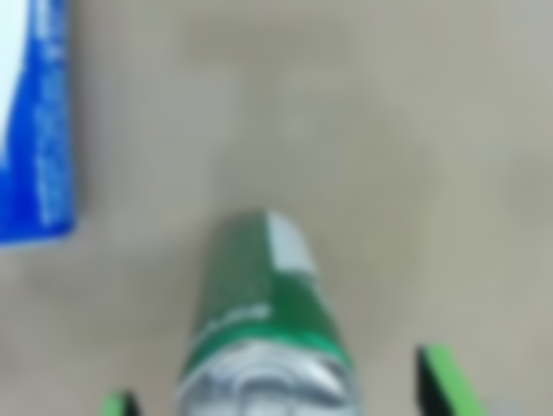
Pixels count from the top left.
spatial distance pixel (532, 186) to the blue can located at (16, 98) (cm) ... 26.9
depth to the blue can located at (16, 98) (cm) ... 18.6
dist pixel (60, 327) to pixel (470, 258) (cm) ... 23.3
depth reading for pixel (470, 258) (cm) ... 27.6
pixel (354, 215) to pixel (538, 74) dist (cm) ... 13.4
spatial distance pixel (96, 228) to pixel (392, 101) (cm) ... 16.4
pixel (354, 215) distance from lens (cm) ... 26.4
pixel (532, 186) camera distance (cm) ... 27.1
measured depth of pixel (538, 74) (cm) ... 25.7
